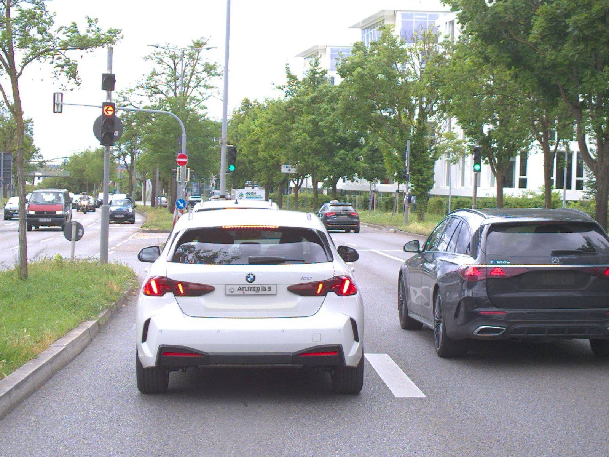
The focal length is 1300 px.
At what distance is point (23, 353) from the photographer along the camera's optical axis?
11.3 meters

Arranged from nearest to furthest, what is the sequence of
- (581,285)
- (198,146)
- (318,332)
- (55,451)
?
(55,451) → (318,332) → (581,285) → (198,146)

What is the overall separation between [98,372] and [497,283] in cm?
368

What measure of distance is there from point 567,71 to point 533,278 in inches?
978

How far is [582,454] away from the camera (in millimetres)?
8189

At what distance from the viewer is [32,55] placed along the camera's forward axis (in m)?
18.8

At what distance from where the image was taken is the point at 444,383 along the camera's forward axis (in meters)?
11.3

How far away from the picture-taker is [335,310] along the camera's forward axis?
9776 millimetres

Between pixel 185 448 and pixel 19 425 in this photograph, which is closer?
pixel 185 448

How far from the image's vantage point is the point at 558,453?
8.19m

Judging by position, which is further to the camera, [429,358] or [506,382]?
[429,358]

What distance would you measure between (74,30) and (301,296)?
995 cm

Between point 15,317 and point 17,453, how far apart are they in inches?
254

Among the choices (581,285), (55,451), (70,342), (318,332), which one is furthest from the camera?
(70,342)

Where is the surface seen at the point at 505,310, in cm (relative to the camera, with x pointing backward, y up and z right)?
(-1130, -70, 174)

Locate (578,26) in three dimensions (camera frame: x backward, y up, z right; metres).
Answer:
(-22.50, 3.45, 4.71)

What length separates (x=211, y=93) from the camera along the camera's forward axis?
7895 cm

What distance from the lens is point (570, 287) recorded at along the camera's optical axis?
1142cm

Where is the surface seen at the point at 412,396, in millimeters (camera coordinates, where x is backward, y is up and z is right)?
(-10388, -1328, 861)

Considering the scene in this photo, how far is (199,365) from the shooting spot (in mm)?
9683

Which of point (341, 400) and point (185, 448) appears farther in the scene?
point (341, 400)

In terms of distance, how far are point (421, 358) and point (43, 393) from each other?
4259mm

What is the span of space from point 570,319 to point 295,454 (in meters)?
4.12
